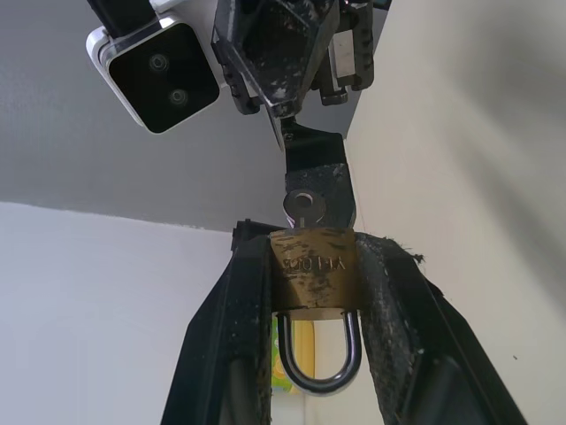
Input: Please compute the straight-line distance between the key located at column 302, row 208 and the spot at pixel column 535, row 141.
Output: approximately 0.175 m
Input: What's the distance to the key located at column 302, row 208 from the camera position?
Output: approximately 0.112 m
Input: What's the distance between the brass padlock located at column 314, row 275 and the spot at pixel column 432, row 289?
Output: approximately 0.028 m
Input: What is the depth value of the brass padlock located at column 314, row 275?
Output: approximately 0.085 m
Input: The spot at pixel column 535, row 141: more than 0.3 m from the lens or not? True or false?
Output: false
Input: Tell me how much more distant the spot at pixel column 476, row 119 is than the spot at pixel column 242, row 315.
Output: approximately 0.200 m
Input: Between the spot at pixel column 242, row 315 and the spot at pixel column 319, row 243, what's the distance?
Output: approximately 0.033 m
